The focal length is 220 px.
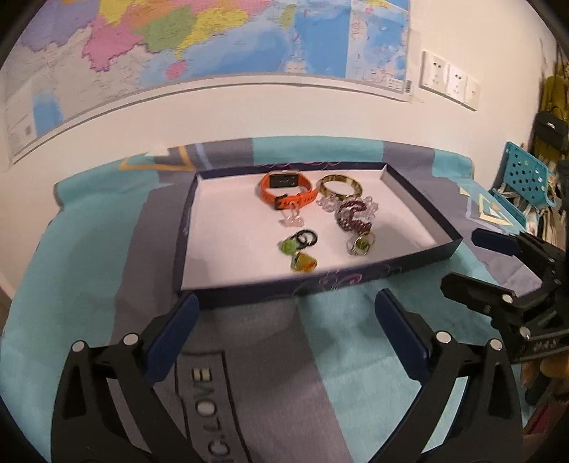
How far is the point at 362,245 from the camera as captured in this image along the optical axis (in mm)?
217

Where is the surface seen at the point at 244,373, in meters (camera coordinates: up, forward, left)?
(-0.100, 0.127, 0.029)

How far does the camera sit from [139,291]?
0.17 metres

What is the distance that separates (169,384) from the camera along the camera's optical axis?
11.1cm

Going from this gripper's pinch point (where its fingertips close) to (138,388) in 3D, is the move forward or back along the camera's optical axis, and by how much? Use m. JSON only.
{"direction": "back", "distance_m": 0.091}

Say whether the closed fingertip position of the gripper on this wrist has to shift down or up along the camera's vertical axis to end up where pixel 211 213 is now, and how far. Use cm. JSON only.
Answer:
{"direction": "up", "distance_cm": 5.5}

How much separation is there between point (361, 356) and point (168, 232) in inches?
9.05

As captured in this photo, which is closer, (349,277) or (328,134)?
(349,277)

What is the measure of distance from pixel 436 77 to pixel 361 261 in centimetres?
45.2

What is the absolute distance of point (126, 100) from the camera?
23.9 cm

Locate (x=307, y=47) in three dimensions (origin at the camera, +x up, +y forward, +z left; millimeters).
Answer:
(291, 257, -35)

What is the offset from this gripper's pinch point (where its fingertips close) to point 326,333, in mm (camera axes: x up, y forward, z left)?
(-45, 24, -32)

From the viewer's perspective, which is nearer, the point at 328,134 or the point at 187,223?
the point at 187,223

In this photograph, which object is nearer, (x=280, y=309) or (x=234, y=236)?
(x=280, y=309)

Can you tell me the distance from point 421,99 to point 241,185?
1.374 feet

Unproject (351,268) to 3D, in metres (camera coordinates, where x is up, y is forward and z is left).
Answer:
(-0.029, 0.165, -0.052)

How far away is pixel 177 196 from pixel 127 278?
0.14 meters

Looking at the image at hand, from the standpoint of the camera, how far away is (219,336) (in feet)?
0.48

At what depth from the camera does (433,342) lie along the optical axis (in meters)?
0.06

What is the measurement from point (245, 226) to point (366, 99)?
32.1 cm

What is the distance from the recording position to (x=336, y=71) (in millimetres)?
292

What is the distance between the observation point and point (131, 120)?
0.868 ft

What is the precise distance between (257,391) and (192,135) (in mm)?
359

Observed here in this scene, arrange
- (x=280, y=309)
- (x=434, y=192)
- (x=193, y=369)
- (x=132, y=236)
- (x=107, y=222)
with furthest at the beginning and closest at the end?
(x=434, y=192) → (x=107, y=222) → (x=132, y=236) → (x=280, y=309) → (x=193, y=369)

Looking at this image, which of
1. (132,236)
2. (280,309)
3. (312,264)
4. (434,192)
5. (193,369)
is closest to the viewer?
(193,369)

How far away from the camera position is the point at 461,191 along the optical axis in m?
0.35

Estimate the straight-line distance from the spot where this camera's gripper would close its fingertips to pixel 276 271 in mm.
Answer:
66
